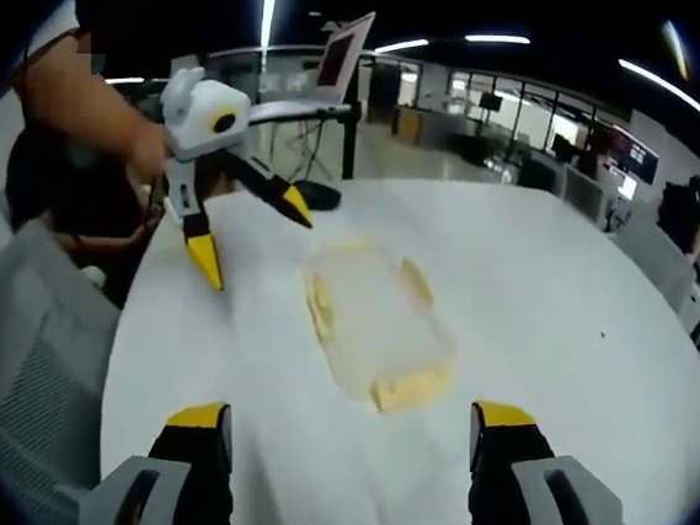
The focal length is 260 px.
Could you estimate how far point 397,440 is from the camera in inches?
5.95

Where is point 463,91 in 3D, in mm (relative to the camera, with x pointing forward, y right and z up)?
(4160, 2303, 3581)

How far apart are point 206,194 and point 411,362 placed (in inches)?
10.47

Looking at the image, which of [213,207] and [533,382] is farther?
[213,207]

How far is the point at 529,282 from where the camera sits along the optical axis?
30.9cm

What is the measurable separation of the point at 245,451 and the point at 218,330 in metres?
0.118

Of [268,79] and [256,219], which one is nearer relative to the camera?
[256,219]

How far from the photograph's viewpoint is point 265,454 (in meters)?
0.136

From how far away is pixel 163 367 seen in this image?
0.175 meters

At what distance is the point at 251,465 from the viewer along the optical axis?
0.127 metres

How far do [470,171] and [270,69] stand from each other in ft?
14.729

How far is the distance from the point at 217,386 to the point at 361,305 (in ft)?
0.508

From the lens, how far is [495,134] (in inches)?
162.53

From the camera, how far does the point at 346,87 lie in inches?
18.30

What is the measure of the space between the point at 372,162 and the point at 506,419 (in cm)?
344.4

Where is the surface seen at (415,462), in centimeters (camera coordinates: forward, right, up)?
(13.7, 4.6, -13.8)

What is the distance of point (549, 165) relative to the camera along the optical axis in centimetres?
301.8

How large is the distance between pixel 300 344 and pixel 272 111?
1.706ft

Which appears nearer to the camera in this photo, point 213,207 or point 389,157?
point 213,207

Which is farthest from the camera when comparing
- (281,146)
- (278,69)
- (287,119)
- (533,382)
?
(278,69)

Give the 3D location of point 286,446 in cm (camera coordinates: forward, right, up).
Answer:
(14.2, -4.4, -12.6)

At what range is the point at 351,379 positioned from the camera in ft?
0.624

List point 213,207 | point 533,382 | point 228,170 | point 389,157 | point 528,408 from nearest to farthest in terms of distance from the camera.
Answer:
point 528,408
point 533,382
point 228,170
point 213,207
point 389,157
